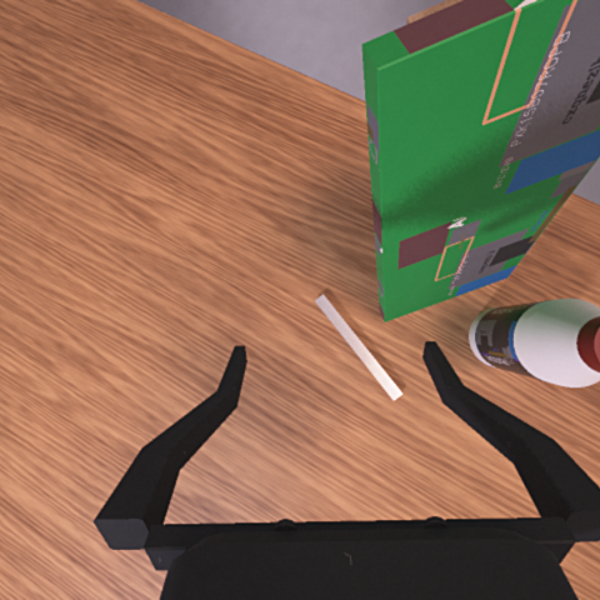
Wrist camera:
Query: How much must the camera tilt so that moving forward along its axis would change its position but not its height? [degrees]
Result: 81 degrees
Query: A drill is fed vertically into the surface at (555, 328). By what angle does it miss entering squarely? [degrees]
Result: 64 degrees
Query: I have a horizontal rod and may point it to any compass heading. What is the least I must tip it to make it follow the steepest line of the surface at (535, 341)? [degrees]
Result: 64 degrees
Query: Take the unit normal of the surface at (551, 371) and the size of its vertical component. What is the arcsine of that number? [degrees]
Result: 25 degrees
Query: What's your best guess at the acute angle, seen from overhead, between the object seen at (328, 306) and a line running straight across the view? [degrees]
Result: 52 degrees
